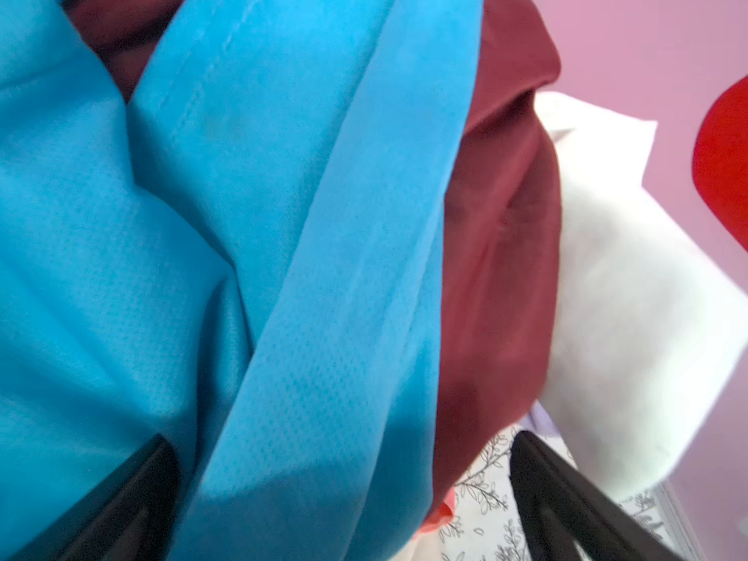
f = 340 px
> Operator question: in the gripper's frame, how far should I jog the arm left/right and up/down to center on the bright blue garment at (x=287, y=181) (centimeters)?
Go 1.3 centimeters to the left and 6.6 centimeters up.
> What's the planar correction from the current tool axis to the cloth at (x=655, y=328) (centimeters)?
The in-plane displacement from the gripper axis to the cloth at (x=655, y=328) amounts to 9.1 centimeters to the right and 2.6 centimeters up.
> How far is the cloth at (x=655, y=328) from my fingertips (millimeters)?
Around 97 millimeters, I'd say.
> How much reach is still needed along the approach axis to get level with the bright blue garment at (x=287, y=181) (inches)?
About 0.8 inches along the axis.
